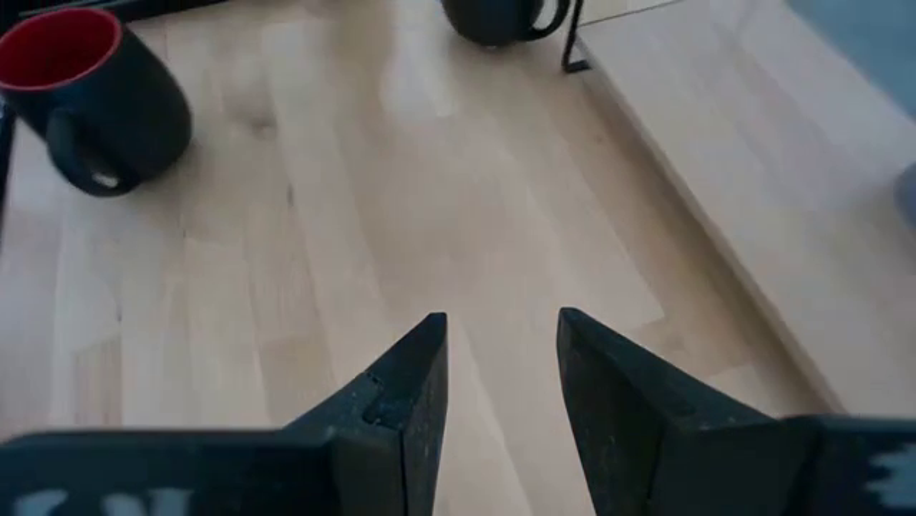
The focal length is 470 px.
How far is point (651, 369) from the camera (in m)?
0.075
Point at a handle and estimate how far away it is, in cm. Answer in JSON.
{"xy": [96, 179], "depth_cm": 32.8}
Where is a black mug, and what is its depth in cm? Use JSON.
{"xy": [90, 88], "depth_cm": 30.8}
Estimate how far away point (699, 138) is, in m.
0.356
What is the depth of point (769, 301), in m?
0.297
